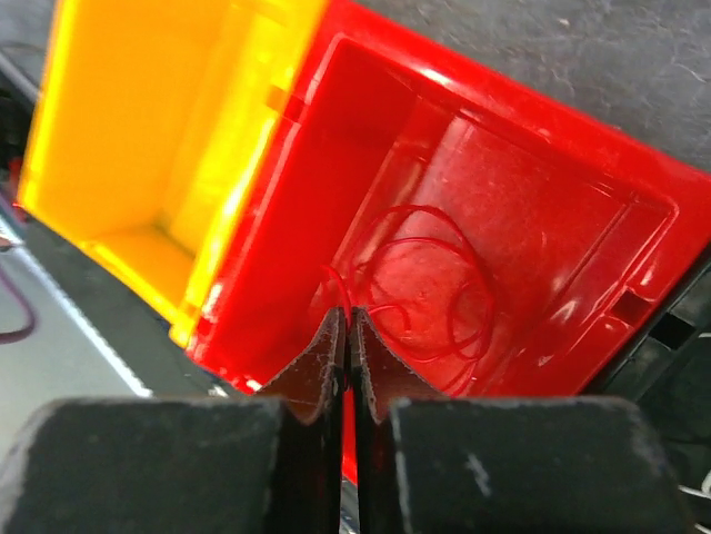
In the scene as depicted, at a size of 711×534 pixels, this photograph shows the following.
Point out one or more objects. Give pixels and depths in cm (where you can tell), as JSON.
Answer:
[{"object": "red bin", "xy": [622, 189], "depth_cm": 11.3}, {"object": "thin red cable", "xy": [439, 284]}]

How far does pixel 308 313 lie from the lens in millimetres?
235

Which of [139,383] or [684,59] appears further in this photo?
[139,383]

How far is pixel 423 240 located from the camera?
203 mm

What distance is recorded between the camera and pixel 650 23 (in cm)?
15.8

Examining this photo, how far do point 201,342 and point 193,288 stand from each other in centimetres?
2.1

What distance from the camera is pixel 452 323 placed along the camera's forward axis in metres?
0.203

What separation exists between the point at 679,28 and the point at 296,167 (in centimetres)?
14.6

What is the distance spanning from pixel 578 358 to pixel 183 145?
0.232m

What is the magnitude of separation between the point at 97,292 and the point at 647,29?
352 millimetres

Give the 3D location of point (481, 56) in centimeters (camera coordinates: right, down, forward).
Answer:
(5.5, -9.0, 18.4)

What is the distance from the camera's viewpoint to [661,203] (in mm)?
102

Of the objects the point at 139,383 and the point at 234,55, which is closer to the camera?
the point at 234,55

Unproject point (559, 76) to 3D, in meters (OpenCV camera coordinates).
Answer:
(0.083, -0.077, 0.173)

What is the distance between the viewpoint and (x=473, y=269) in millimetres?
194

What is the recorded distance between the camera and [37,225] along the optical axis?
0.338 meters

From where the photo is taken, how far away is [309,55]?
0.134m
